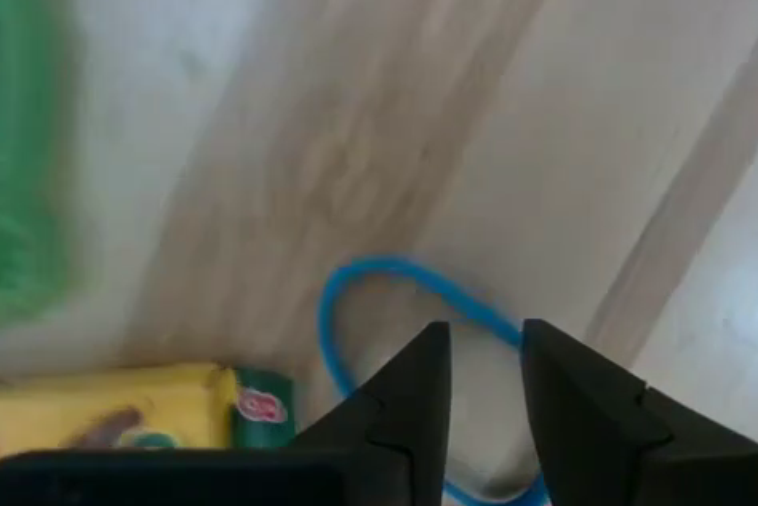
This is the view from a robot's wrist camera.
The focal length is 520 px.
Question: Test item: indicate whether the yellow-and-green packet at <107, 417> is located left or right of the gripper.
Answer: Left.

